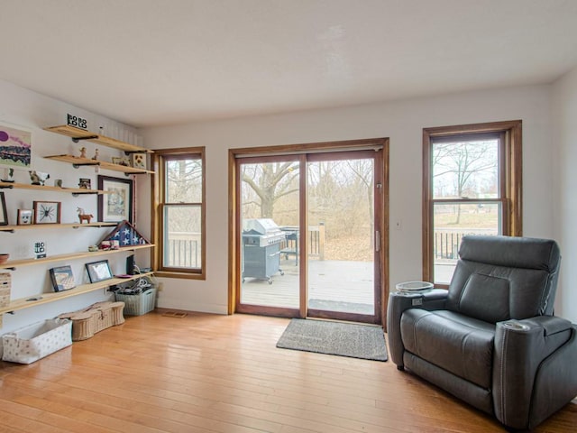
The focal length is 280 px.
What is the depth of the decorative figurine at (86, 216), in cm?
334.6
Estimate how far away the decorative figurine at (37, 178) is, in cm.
285.2
